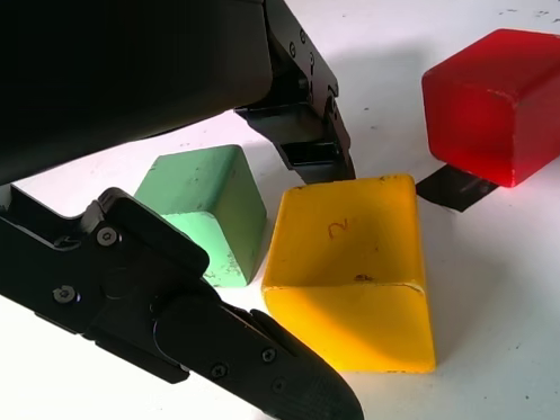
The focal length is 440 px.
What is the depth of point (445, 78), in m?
0.191
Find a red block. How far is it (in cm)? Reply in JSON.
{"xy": [508, 103], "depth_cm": 17.1}
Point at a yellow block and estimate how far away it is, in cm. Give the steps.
Pixel: (343, 285)
Opposite edges: (263, 291), (424, 272)
Size in pixels = √((424 - 263)² + (291 - 272)²) = 162 px
Physical size ≈ 4.8 cm
Distance = focal length × physical size / size in pixels = 440 × 4.8 / 162 = 13.0 cm
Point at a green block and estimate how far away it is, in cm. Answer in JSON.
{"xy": [203, 190], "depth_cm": 17.9}
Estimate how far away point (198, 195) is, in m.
0.177
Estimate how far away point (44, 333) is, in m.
0.232
